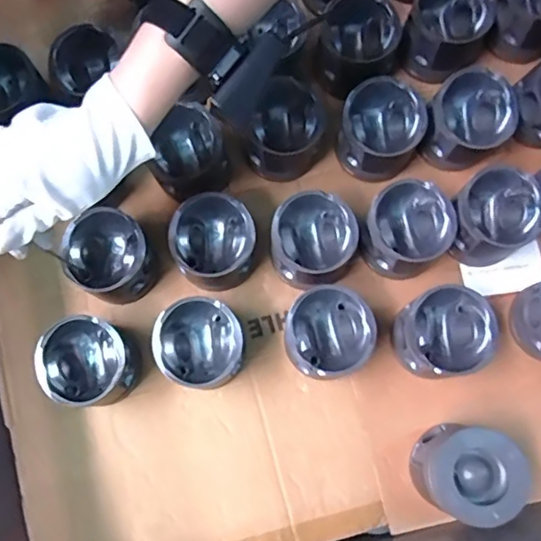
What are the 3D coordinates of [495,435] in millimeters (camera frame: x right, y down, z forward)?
(201, 148, 490)

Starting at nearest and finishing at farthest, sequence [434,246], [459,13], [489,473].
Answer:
[489,473] → [434,246] → [459,13]

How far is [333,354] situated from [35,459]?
12.57 inches

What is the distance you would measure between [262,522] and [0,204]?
0.385 m

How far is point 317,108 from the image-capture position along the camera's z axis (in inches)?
22.09

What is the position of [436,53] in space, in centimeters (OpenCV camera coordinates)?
(17.6, -22.9, 59.7)

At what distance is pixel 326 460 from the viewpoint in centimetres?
55.4

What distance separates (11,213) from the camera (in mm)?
376

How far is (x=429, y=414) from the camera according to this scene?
0.567 m

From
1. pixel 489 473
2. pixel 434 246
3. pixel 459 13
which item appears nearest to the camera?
pixel 489 473

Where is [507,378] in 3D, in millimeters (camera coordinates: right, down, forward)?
(250, 114, 581)

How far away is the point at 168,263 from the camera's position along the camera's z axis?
0.602 metres

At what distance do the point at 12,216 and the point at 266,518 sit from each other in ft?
1.223

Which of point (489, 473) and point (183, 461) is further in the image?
point (183, 461)

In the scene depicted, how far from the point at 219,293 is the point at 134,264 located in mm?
104

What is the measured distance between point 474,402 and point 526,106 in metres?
0.316

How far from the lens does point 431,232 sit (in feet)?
1.854

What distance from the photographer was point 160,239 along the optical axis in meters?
0.592

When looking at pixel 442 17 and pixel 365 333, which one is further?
pixel 442 17

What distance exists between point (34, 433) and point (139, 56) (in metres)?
0.387

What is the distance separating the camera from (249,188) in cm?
62.0

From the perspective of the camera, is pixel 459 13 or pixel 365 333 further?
pixel 459 13

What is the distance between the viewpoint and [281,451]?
55.6 centimetres
